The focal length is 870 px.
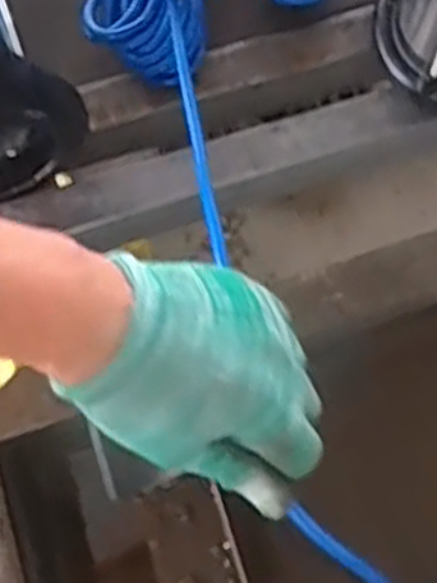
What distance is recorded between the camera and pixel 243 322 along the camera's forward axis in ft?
1.327

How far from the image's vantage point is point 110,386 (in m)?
0.385

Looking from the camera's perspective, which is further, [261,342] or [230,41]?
[230,41]

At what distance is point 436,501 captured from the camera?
2.745 ft

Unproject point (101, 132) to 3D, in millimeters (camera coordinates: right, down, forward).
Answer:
(-80, -109, 594)

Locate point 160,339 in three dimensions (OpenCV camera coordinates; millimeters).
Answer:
(-25, 20, 385)

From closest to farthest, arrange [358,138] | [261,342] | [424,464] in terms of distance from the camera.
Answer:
1. [261,342]
2. [358,138]
3. [424,464]

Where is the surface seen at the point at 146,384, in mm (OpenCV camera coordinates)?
(-31, 39, 383)

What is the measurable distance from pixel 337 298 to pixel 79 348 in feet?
0.757

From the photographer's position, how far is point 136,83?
58.5cm

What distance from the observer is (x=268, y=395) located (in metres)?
0.391

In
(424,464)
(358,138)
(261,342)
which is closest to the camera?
(261,342)

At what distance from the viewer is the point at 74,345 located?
37.4cm

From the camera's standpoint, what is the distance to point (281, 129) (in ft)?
1.920

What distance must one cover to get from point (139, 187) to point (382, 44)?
0.195 meters

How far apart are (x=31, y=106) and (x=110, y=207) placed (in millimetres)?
104

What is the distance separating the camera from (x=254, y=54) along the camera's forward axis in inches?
23.40

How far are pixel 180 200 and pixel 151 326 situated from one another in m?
0.206

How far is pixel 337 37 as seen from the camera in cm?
59.5

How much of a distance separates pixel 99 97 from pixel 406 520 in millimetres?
501

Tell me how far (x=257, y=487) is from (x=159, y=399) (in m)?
0.072

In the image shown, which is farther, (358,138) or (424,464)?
(424,464)
